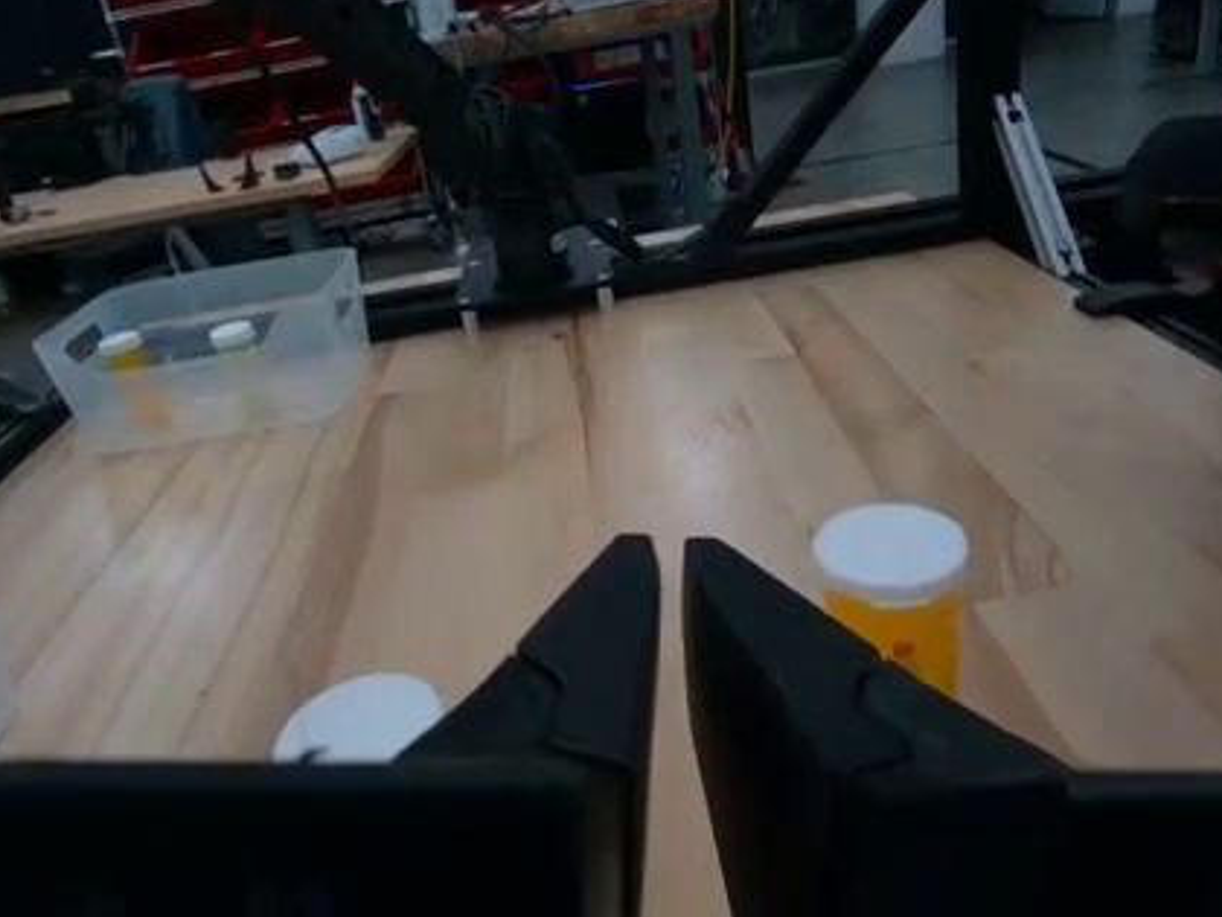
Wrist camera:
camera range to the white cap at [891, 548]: 28.5 cm
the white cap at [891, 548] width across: 4.4 cm
